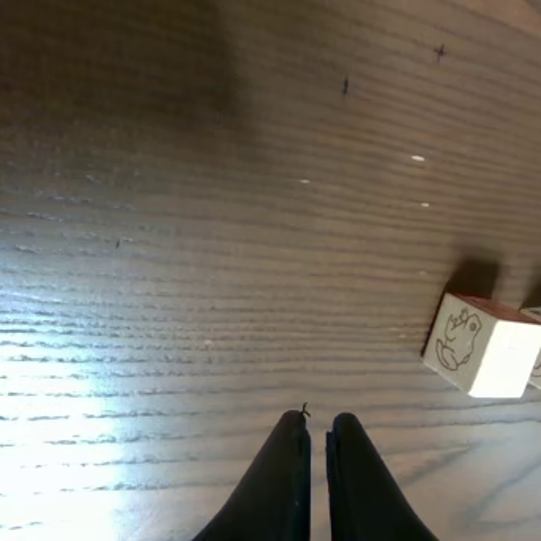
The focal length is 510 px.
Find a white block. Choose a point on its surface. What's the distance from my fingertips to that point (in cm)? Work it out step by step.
Where the fingertips would meet: at (314, 439), depth ≈ 9.5 cm
White block: at (485, 338), depth ≈ 18.2 cm
Forward = object depth − fingertip depth = 18.2 − 9.5 = 8.7 cm
Right of the fingertips ≈ 6.0 cm
Down from the fingertips ≈ -0.5 cm
Total distance = √(forward² + right² + down²) = √(8.7² + 6.0² + (-0.5)²) = 10.6 cm
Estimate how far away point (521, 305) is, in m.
0.231
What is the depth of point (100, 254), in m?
0.137
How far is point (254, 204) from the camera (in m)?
0.154
